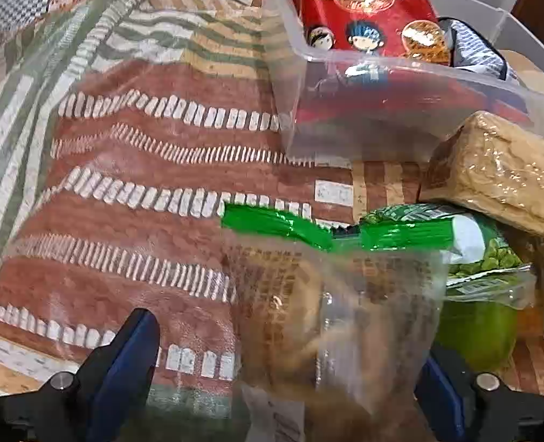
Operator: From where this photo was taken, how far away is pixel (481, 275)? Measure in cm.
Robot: 10.6 centimetres
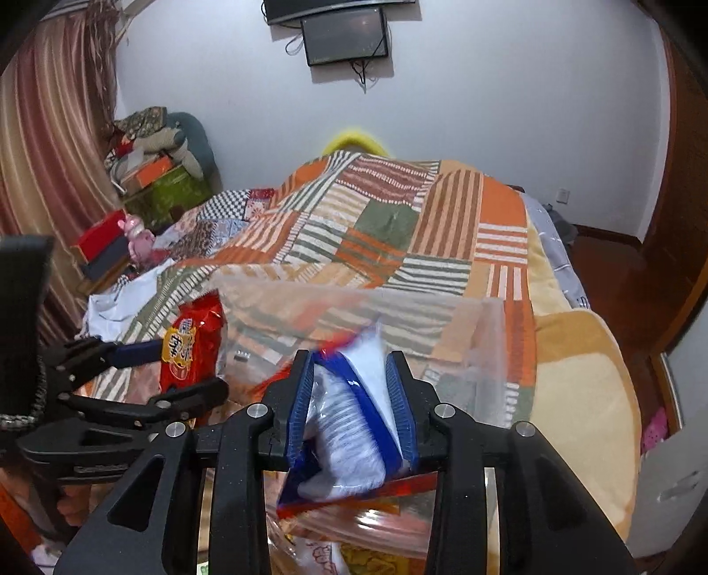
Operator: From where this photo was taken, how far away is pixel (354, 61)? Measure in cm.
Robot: 97.6 centimetres
